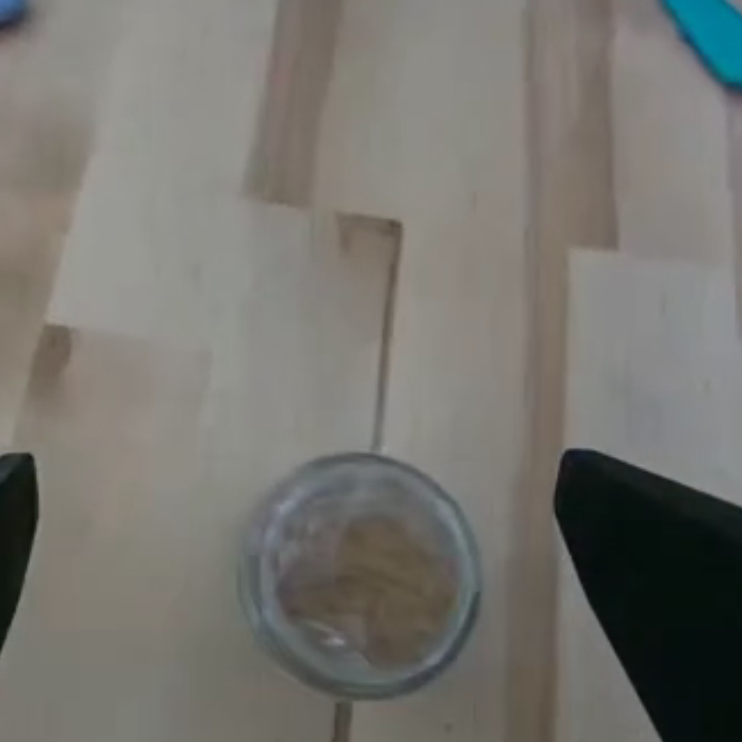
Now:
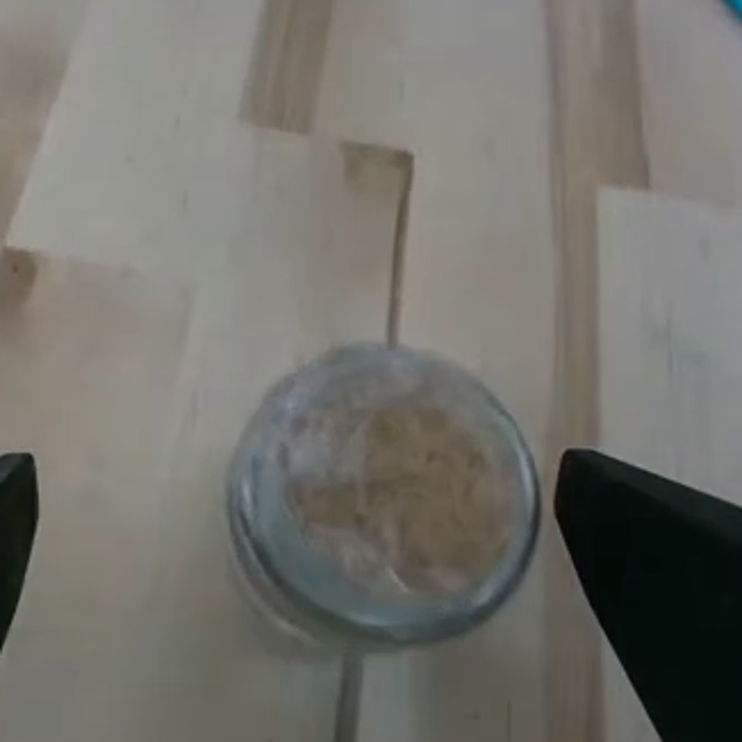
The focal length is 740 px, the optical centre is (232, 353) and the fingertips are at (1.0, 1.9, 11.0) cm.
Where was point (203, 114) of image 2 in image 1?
[212, 190]
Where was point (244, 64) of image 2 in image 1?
[248, 138]
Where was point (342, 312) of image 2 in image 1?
[338, 380]
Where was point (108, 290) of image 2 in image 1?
[132, 361]
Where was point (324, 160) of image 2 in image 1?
[320, 231]
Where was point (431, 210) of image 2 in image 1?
[417, 276]
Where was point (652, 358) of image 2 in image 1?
[611, 409]
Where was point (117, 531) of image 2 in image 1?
[145, 574]
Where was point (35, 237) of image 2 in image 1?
[69, 314]
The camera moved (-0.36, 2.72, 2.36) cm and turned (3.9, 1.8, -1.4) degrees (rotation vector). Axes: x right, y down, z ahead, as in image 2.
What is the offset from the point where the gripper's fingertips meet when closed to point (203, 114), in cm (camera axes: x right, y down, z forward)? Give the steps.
Same point in image 1: (212, 190)
Lens distortion: small
With the camera's turn undone = (212, 190) rotated by (-3.9, -1.8, 1.4) degrees = (192, 241)
Parallax in y = 241 − 114 = 127 px
Pixels from centre = 241 − 353 = -112 px
Depth = (focal length × move down − pixels from centre × move ahead) / parallax = (740 × 2.72 − (-112) × 2.36) / 127 = (2012.8 − (-264.32)) / 127 = 2277.12 / 127 = 17.9 cm
Right of the camera = (x − centre x) × depth / focal length = (203 − 232) × 17.9 / 740 = -0.7 cm
Down from the camera = (y − centre y) × depth / focal length = (114 − 353) × 17.9 / 740 = -5.8 cm
Offset = (right, down, depth) − fingertips = (-0.7, -5.8, 17.9) − (1.0, 1.9, 11.0) = (-1.7, -7.7, 6.9) cm
Between the fingers? no
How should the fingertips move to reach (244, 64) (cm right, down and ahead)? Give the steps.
Same point in image 1: (248, 138)
Lens distortion: small
With the camera's turn undone = (248, 138) rotated by (-3.9, -1.8, 1.4) degrees = (229, 192)
Parallax in y = 192 − 64 = 128 px
Pixels from centre = 192 − 353 = -161 px
Depth = (focal length × move down − pixels from centre × move ahead) / parallax = (740 × 2.72 − (-161) × 2.36) / 128 = (2012.8 − (-379.96)) / 128 = 2392.76 / 128 = 18.7 cm
Right of the camera = (x − centre x) × depth / focal length = (244 − 232) × 18.7 / 740 = 0.3 cm
Down from the camera = (y − centre y) × depth / focal length = (64 − 353) × 18.7 / 740 = -7.3 cm
Offset = (right, down, depth) − fingertips = (0.3, -7.3, 18.7) − (1.0, 1.9, 11.0) = (-0.7, -9.2, 7.7) cm
Between the fingers? no
